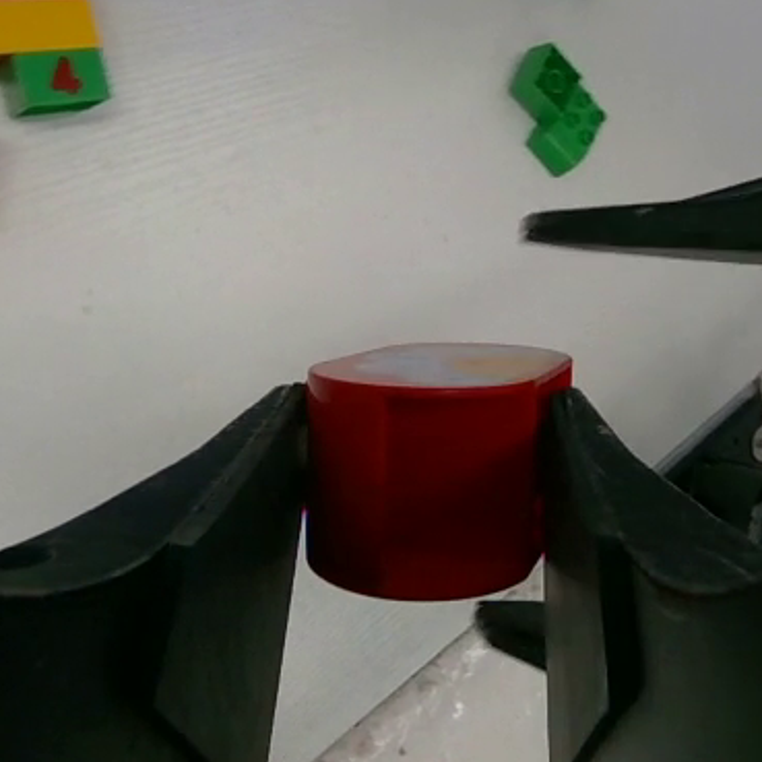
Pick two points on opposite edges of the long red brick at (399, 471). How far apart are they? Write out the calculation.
Actual span ≈ 3.4 cm
Edges: (312, 471), (537, 471)
Apparent span = 537 - 312 = 225 px
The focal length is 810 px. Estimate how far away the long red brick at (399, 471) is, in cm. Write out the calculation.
Distance from the camera = focal length * actual span / apparent span = 810 * 3.4 / 225 = 12.2 cm
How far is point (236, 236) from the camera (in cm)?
37.2
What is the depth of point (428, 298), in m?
0.444
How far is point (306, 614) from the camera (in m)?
0.407
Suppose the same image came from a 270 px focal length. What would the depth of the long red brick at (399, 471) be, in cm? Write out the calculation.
Distance from the camera = focal length * actual span / apparent span = 270 * 3.4 / 225 = 4.1 cm
